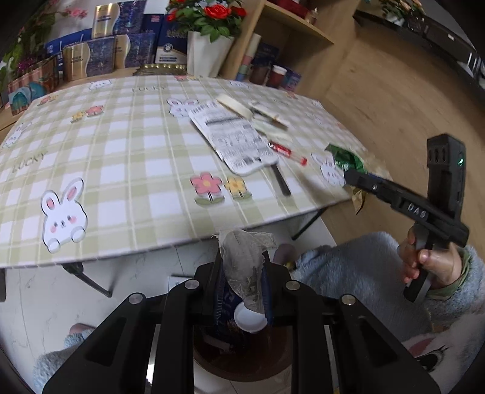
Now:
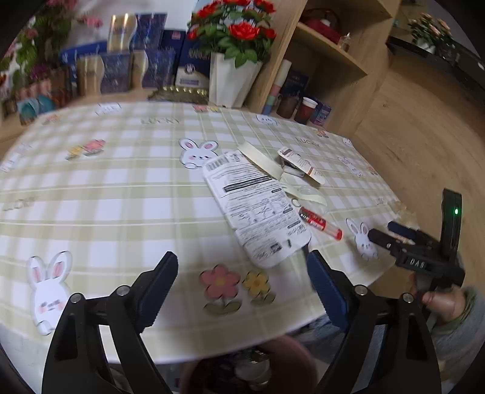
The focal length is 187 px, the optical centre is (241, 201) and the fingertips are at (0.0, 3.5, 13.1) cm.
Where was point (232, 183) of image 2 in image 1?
[212, 120]
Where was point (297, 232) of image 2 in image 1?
[266, 154]
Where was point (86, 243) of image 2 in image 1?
[96, 170]
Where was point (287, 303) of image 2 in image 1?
[262, 201]
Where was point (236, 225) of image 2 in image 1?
[216, 145]
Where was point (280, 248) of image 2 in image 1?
[252, 162]
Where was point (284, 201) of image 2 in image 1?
[254, 133]
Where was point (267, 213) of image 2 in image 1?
[240, 140]
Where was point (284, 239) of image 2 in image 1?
[255, 157]
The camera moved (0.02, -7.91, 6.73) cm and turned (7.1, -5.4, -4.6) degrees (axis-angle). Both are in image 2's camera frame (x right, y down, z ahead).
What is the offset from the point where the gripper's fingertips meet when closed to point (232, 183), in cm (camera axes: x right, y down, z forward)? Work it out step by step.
Match in image 1: (212, 120)
Lens distortion: too large to triangulate
Depth by eye ≈ 24.2 cm
Right of the camera = (x - centre x) · depth / focal length = (232 - 241) · 24.2 / 187 = -1.2 cm
Down from the camera = (y - centre y) · depth / focal length = (183 - 201) · 24.2 / 187 = -2.3 cm
Offset = (right, down, depth) - fingertips = (-1.2, -2.3, 24.2) - (0.0, 3.5, 13.1) = (-1.2, -5.8, 11.1) cm
Between the fingers? no
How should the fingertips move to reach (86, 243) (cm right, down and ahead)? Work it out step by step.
Match in image 1: (96, 170)
Lens distortion: too large to triangulate
Depth by eye ≈ 15.1 cm
Right of the camera ≈ -17.3 cm
Down from the camera ≈ 4.6 cm
Offset = (right, down, depth) - fingertips = (-17.3, 4.6, 15.1) - (0.0, 3.5, 13.1) = (-17.3, 1.1, 2.0) cm
Between the fingers? no
